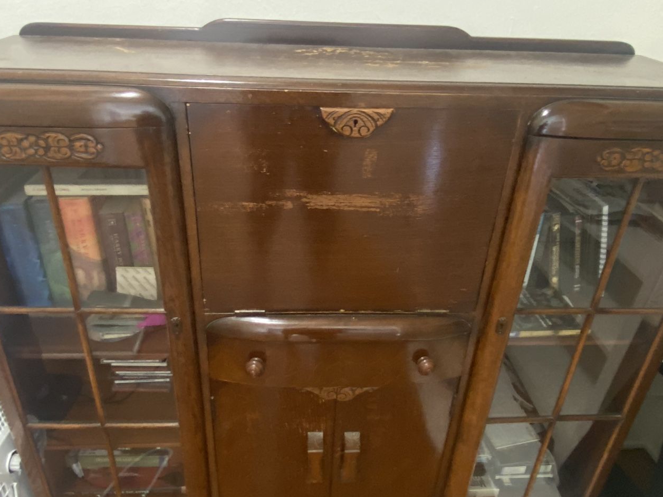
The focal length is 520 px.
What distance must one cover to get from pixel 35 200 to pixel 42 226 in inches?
1.9

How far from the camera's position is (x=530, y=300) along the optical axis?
887mm

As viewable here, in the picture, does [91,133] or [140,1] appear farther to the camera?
[140,1]

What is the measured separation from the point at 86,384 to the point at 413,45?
0.84 meters

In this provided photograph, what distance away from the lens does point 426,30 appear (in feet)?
3.01

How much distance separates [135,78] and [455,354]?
0.63 m

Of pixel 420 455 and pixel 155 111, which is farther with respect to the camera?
pixel 420 455

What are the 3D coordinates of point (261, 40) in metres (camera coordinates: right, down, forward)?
(-0.12, -0.37, 0.91)

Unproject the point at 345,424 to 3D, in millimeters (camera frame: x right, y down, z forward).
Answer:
(24, 308, 918)

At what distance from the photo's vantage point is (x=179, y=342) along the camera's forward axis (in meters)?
0.80

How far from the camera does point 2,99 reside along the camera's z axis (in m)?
0.62

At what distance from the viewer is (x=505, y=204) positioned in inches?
29.5

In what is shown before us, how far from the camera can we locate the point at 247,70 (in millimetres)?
695

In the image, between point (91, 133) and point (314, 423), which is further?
point (314, 423)

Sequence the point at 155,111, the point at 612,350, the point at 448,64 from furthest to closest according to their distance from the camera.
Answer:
the point at 612,350 → the point at 448,64 → the point at 155,111

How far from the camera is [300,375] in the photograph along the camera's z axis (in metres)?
0.84

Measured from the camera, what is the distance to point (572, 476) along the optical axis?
110cm

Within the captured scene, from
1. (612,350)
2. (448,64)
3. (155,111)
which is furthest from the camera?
(612,350)

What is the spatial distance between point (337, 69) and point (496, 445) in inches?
30.8

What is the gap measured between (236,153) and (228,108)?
0.06 meters

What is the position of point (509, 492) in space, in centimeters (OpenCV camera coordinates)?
(36, 50, 108)

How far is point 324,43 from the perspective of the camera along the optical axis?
925 millimetres

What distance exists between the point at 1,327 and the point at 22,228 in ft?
0.53
